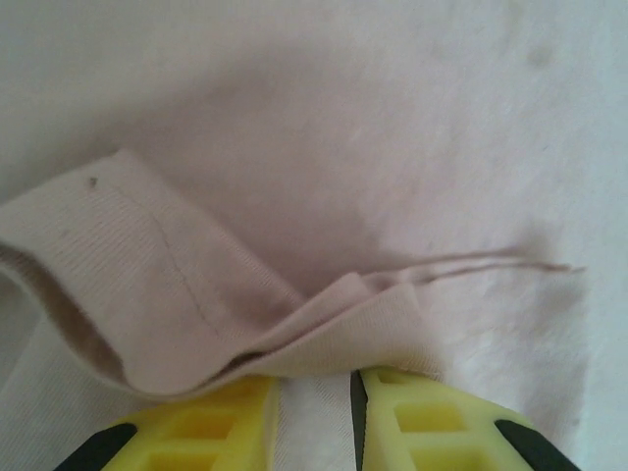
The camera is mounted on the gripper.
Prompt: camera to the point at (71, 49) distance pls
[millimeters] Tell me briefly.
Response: Somewhere near 75 mm.

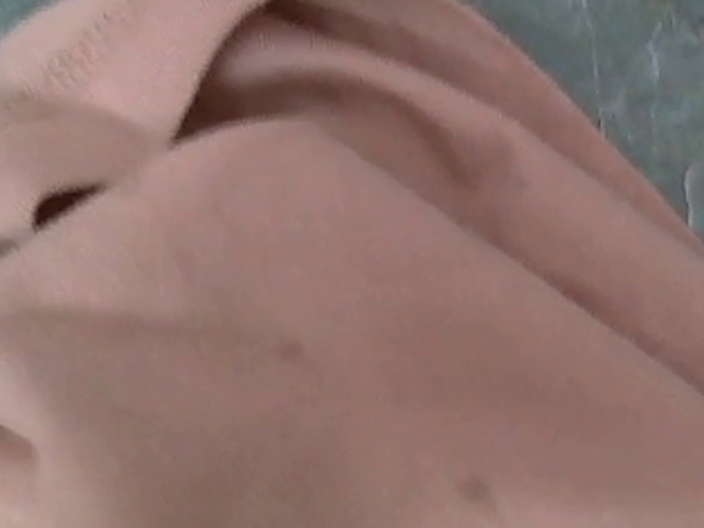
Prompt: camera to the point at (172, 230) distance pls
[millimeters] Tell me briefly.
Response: Somewhere near 125 mm.

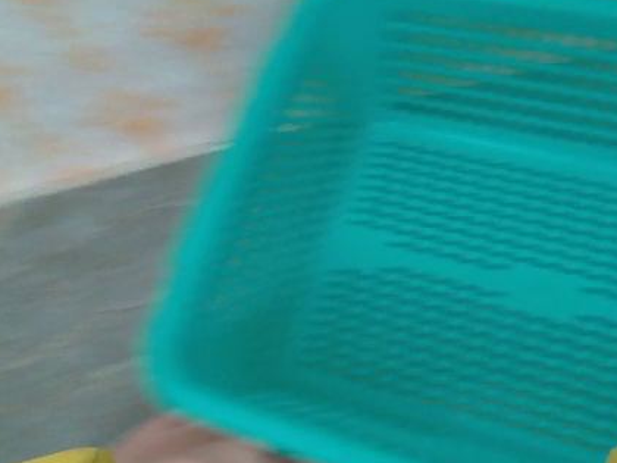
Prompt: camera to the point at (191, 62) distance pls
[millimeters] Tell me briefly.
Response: Somewhere near 387 mm.

